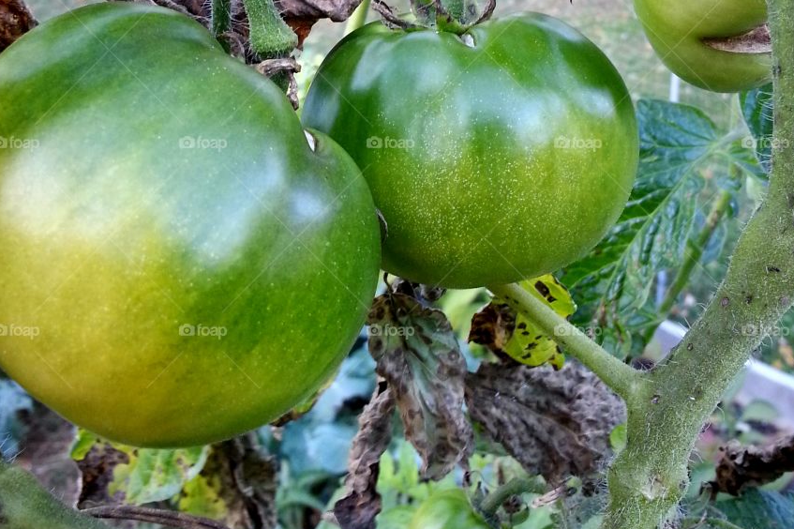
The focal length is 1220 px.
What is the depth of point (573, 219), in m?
0.26
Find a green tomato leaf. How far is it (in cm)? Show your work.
Location: (659, 207)
Endpoints: (580, 324), (711, 121)
Size in pixels = √((711 - 580)² + (324 - 121)²) = 242 px
Physical size ≈ 7.0 cm
Depth = focal length × physical size / size in pixels = 1220 × 7.0 / 242 = 35.3 cm
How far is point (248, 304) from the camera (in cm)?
21.4
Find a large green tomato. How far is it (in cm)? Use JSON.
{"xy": [150, 231], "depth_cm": 20.6}
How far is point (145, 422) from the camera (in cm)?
21.2
